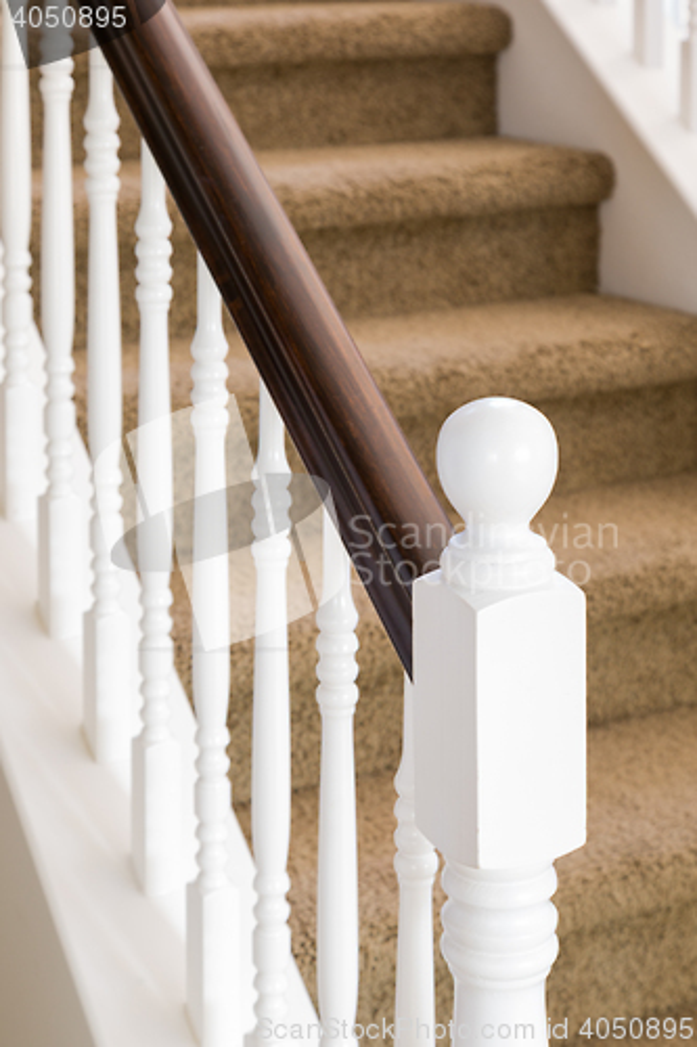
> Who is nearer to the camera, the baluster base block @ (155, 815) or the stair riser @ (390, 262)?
The baluster base block.
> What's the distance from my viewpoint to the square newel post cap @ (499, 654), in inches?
52.2in.
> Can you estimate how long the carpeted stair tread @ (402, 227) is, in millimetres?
780mm.
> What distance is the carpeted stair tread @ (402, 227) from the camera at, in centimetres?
268.5cm.
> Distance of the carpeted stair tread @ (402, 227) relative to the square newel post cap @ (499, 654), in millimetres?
1447mm.
